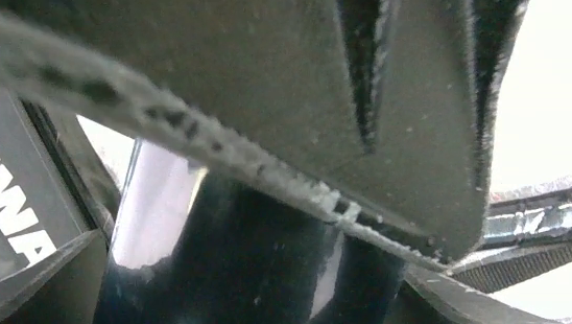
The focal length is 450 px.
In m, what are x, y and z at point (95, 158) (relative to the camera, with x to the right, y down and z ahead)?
(-0.160, -0.003, 0.363)

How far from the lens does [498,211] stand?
258mm

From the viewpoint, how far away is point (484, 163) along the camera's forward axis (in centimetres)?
7.0

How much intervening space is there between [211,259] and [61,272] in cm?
5.3

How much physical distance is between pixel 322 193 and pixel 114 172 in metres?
0.342

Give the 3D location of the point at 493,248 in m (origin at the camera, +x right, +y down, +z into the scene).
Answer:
(0.112, 0.048, 0.259)

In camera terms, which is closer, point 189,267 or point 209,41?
point 209,41

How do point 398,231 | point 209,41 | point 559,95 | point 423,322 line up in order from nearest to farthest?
point 209,41 → point 398,231 → point 423,322 → point 559,95

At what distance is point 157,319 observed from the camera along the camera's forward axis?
0.246 feet

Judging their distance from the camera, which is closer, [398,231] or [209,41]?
[209,41]

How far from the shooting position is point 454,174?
66 millimetres

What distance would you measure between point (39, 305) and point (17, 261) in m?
0.346

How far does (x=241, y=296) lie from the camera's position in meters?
0.072

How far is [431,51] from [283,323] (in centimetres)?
4.8

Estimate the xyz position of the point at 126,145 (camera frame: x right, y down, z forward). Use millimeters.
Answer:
(-131, -13, 358)

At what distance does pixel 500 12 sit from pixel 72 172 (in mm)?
363

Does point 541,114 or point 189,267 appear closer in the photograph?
point 189,267

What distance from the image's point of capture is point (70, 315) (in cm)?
10.8

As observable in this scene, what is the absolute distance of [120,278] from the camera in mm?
80

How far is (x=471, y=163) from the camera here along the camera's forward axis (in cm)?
6.8

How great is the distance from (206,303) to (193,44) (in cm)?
4.8

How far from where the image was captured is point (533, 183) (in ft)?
0.884

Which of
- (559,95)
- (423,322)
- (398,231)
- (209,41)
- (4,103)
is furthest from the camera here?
(4,103)
